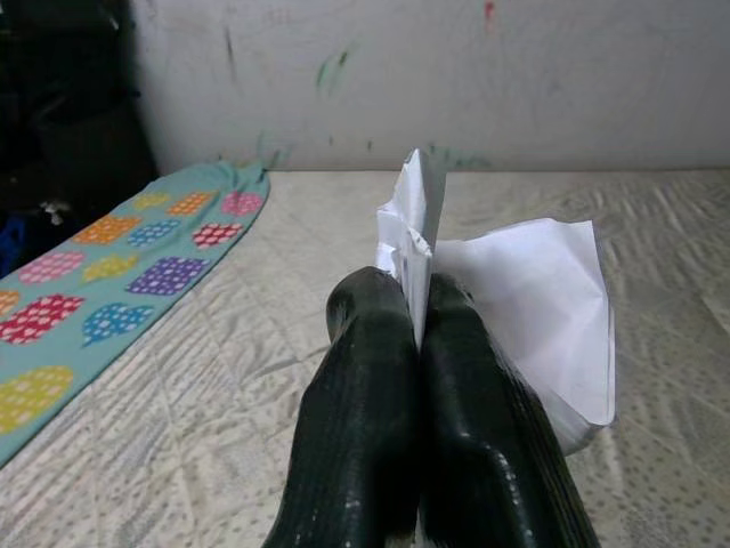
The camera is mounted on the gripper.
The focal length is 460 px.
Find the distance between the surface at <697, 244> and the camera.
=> 34.2 inches
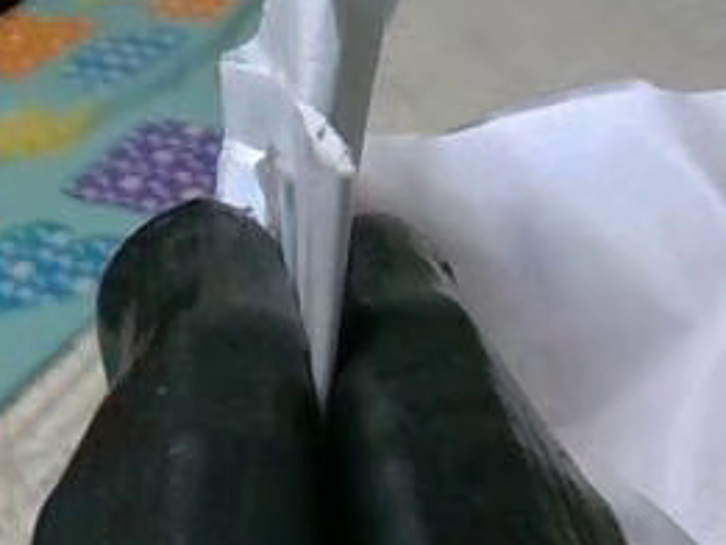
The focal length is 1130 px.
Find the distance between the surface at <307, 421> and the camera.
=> 2.7 inches
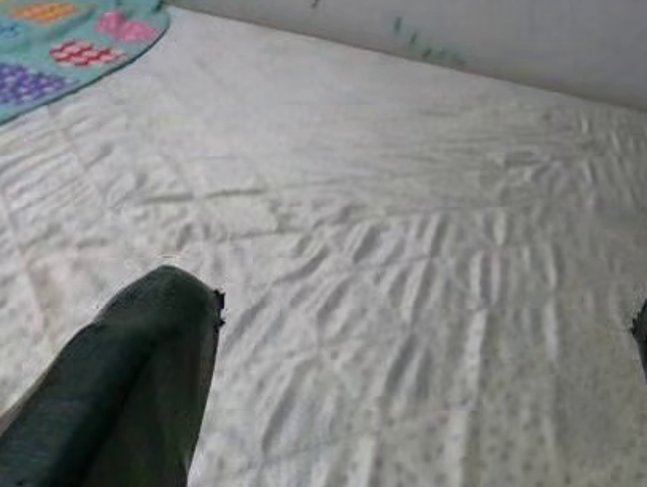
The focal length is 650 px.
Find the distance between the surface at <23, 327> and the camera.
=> 22.3 inches
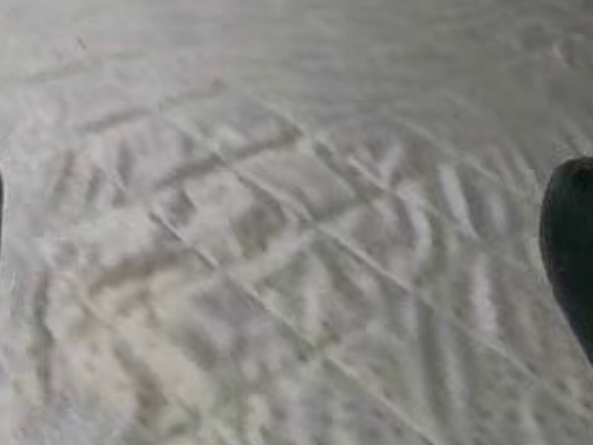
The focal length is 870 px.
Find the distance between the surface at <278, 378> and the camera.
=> 21.9 inches
